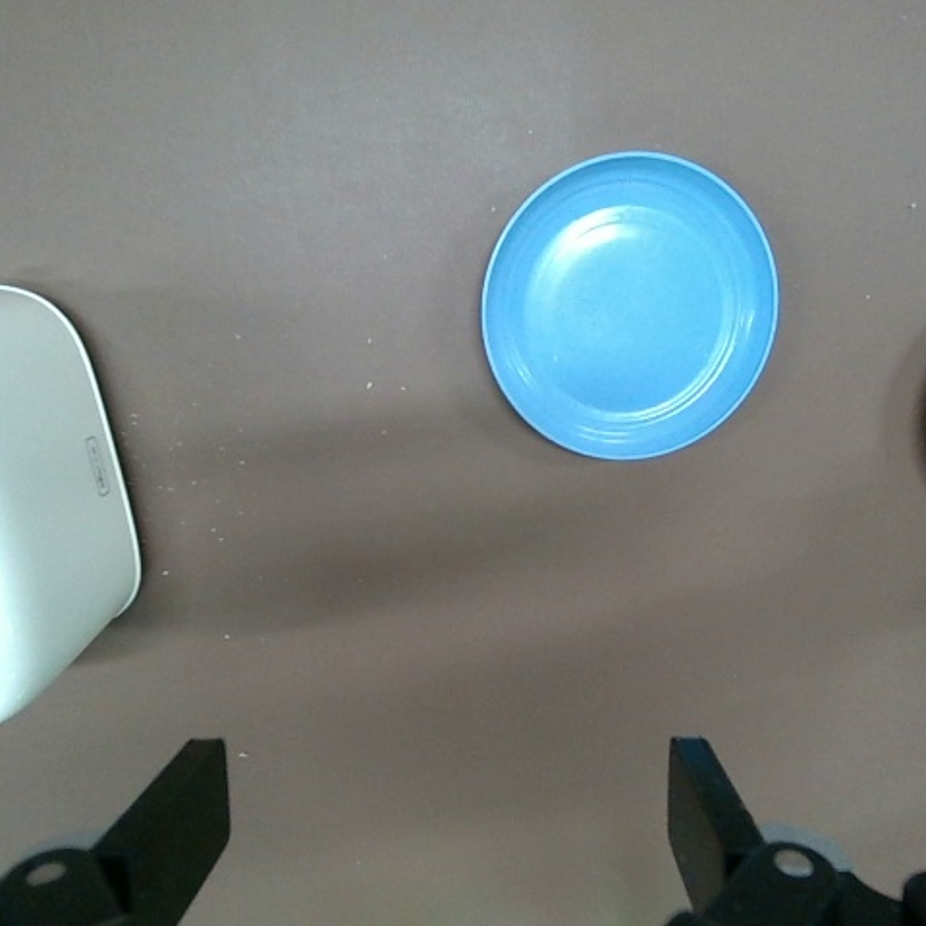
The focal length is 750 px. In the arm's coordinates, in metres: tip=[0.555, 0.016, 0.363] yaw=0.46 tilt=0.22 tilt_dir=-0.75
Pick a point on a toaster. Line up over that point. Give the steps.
Toaster: at (4, 531)
Where the gripper would land: (440, 410)
Gap right in the picture ≈ -0.215 m
Gap up in the picture ≈ -0.020 m
Picture right, in the arm's axes = (cos(yaw), sin(yaw)) = (cos(0.46), sin(0.46)) = (0.896, 0.444)
Picture up, in the arm's axes = (-sin(yaw), cos(yaw)) = (-0.444, 0.896)
Move = gap right × picture right + gap up × picture up = -0.215 × (0.896, 0.444) + (-0.020) × (-0.444, 0.896) = (-0.184, -0.113) m
Target = tip + move = (0.555, 0.016) + (-0.184, -0.113) = (0.371, -0.097) m
Distance to move = √((-0.184)² + (-0.113)²) = 0.216 m
Already lined up (within 0.02 m)? 0.216 ≥ 0.02, so no
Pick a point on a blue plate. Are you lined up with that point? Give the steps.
Blue plate: at (631, 288)
Where the gripper would land: (440, 410)
Gap right in the picture ≈ 0.131 m
Gap up in the picture ≈ 0.079 m
Picture right, in the arm's axes = (cos(yaw), sin(yaw)) = (cos(0.46), sin(0.46)) = (0.896, 0.444)
Picture up, in the arm's axes = (-sin(yaw), cos(yaw)) = (-0.444, 0.896)
Move = gap right × picture right + gap up × picture up = 0.131 × (0.896, 0.444) + 0.079 × (-0.444, 0.896) = (0.082, 0.129) m
Target = tip + move = (0.555, 0.016) + (0.082, 0.129) = (0.637, 0.145) m
Distance to move = √(0.082² + 0.129²) = 0.153 m
Lined up (within 0.02 m)? 0.153 ≥ 0.02, so no
